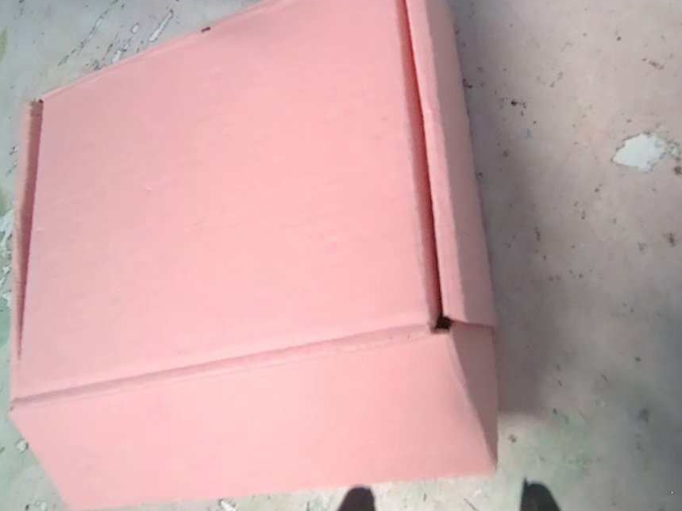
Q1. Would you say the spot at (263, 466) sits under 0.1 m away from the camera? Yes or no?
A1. no

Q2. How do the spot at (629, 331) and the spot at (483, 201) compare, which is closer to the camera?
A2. the spot at (629, 331)

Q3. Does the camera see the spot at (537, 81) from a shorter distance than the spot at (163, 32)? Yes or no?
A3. yes

